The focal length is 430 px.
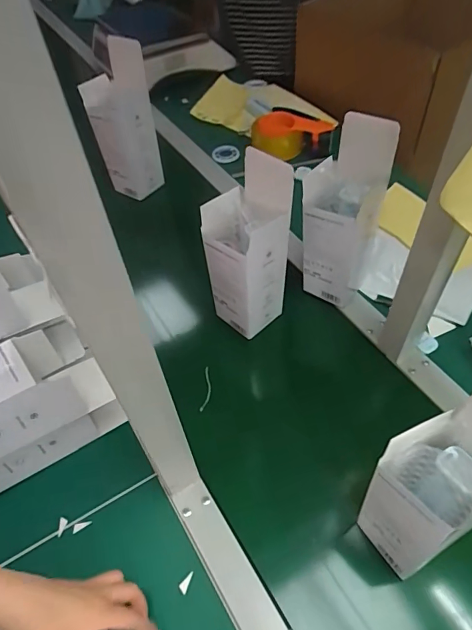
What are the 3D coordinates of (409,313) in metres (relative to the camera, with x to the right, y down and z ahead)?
(0.210, 0.000, 0.524)

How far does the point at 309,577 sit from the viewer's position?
1259 mm

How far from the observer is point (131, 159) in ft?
2.720

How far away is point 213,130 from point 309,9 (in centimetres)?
34.6

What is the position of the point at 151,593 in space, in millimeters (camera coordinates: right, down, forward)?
(-88, 289, 428)

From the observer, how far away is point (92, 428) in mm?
524

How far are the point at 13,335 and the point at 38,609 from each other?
0.272 m

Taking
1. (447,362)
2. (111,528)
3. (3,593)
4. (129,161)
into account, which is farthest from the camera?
(129,161)

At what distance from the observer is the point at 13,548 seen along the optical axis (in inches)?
18.21

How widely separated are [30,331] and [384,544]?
0.441 m

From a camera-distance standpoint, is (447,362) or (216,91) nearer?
(447,362)

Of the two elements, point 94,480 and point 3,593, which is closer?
point 3,593

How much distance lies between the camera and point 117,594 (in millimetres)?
382

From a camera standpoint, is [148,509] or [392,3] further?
[392,3]

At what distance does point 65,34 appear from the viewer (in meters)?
1.210

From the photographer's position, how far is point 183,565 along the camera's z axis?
44.6cm

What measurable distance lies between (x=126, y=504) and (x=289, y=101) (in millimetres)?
939

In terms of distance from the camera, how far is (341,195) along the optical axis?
1.902 feet

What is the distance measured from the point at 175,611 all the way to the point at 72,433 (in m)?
0.228

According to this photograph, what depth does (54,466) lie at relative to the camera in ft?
1.724

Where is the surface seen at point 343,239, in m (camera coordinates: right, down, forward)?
(0.142, -0.098, 0.577)

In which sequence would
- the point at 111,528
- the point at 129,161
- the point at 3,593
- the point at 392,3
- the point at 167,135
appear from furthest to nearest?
the point at 392,3 → the point at 167,135 → the point at 129,161 → the point at 111,528 → the point at 3,593

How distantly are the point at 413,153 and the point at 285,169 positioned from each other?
1.854 feet
